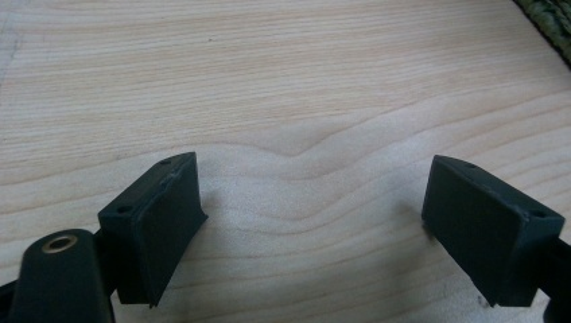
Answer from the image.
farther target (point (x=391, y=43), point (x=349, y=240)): point (x=391, y=43)
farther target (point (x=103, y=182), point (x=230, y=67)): point (x=230, y=67)
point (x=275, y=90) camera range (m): 0.13
